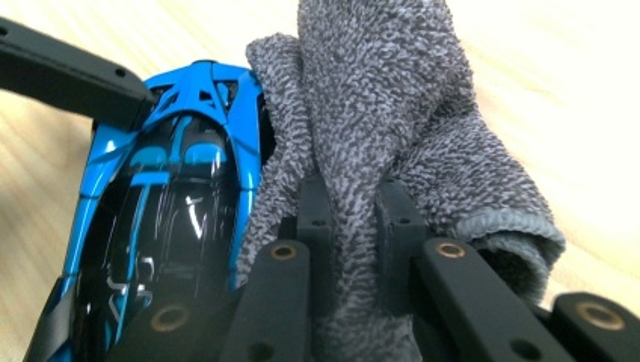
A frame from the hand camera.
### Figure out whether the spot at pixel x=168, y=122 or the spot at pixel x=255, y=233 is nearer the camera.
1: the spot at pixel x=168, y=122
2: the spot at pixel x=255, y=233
2

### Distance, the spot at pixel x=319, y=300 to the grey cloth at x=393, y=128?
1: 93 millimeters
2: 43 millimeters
2

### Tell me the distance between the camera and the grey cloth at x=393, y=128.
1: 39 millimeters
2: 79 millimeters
2

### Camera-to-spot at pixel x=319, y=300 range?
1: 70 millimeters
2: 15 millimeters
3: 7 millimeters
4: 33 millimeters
1

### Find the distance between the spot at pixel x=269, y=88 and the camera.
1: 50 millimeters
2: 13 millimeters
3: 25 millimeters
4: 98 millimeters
4

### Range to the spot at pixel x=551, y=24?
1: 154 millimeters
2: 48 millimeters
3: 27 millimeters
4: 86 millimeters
1

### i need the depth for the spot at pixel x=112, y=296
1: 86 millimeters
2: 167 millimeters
1

